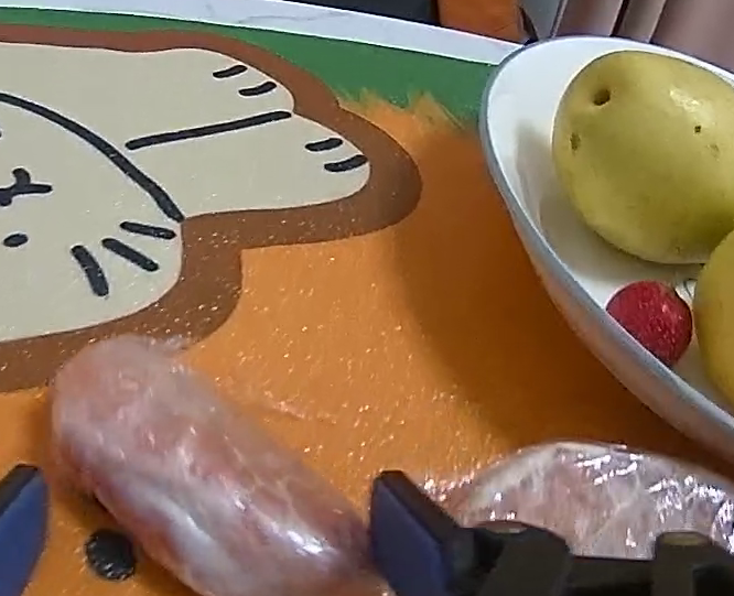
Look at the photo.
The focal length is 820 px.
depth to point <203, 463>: 5.7in
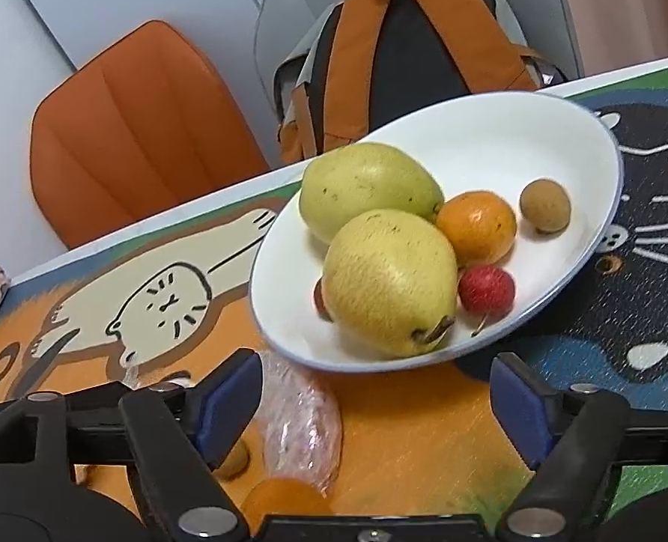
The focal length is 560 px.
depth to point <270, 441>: 9.8in
